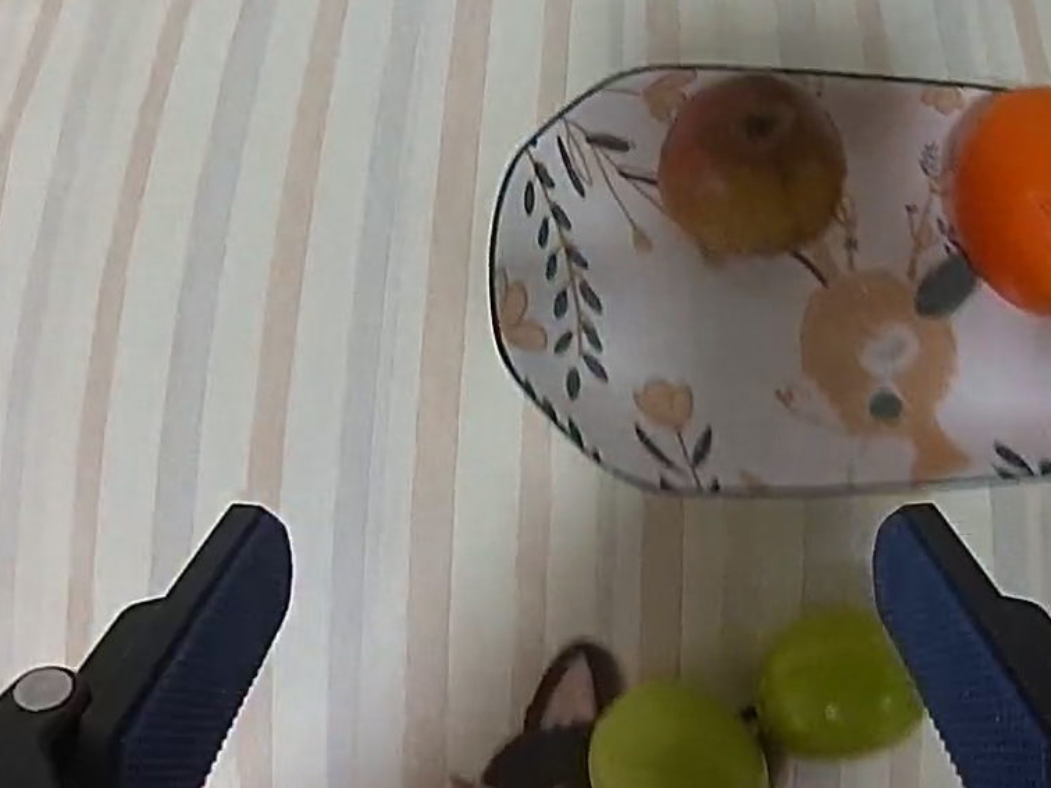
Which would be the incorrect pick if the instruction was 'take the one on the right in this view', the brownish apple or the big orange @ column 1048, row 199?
The brownish apple

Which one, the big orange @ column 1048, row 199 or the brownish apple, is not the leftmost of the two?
The big orange

